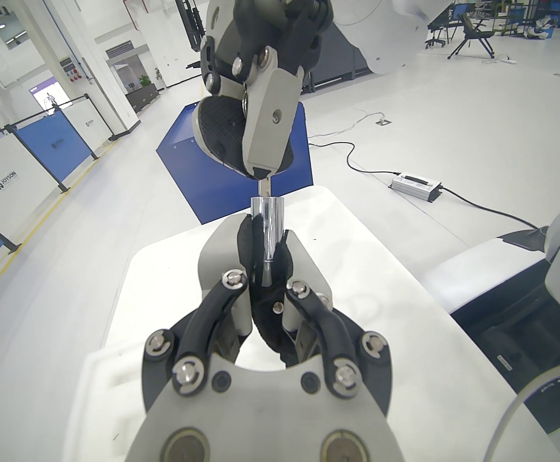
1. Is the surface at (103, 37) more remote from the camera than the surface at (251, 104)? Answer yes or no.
yes
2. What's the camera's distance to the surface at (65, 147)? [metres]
3.56 metres
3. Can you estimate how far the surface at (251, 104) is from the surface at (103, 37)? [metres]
7.74 metres
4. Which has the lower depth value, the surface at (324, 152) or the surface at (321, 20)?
the surface at (321, 20)
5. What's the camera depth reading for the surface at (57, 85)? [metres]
3.97 metres
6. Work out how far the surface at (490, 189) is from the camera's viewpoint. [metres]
1.23 metres
